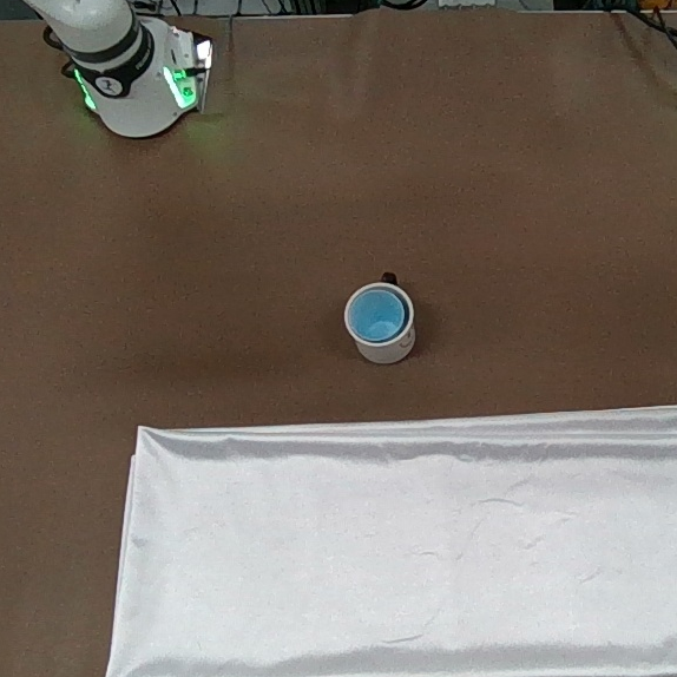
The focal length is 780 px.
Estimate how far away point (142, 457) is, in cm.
106.7
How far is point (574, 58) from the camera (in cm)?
131.3
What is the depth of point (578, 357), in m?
1.13
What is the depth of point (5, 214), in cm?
123.6
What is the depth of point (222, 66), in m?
1.33
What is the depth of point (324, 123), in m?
1.28
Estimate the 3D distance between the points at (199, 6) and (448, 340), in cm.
168.4
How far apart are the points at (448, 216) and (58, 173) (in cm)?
63.5
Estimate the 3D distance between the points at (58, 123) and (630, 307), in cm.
97.9
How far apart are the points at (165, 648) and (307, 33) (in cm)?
101.0
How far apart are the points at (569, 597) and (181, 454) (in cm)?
56.1
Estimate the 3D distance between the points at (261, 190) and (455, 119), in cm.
33.6
